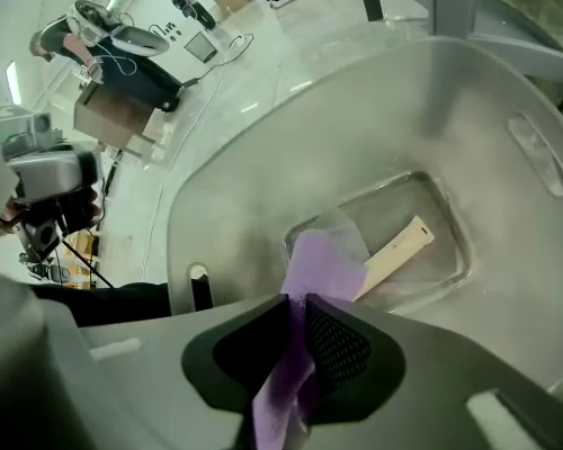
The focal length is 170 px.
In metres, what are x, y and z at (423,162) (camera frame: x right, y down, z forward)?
(0.245, -0.105, 0.224)

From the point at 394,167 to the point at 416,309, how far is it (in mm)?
244

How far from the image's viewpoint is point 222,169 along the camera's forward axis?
187 millimetres

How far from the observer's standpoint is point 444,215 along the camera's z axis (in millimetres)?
214

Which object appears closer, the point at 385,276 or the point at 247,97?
the point at 385,276

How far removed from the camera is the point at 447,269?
0.202 metres

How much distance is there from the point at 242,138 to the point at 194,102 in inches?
46.04

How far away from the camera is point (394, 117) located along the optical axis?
149 millimetres

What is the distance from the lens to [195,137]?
73.5 centimetres

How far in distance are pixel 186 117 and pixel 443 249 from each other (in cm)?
133.2

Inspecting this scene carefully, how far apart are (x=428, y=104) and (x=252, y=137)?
0.671ft

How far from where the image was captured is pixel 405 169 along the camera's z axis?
0.249 meters

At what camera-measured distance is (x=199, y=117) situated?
77.9 cm

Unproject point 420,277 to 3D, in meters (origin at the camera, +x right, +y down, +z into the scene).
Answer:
(0.221, 0.090, 0.220)

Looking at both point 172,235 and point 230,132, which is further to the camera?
point 230,132

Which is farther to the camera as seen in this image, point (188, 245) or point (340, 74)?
point (188, 245)

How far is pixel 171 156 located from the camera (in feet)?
2.793

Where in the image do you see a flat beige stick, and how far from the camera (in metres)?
(396, 251), 0.237 metres

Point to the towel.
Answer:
(316, 268)
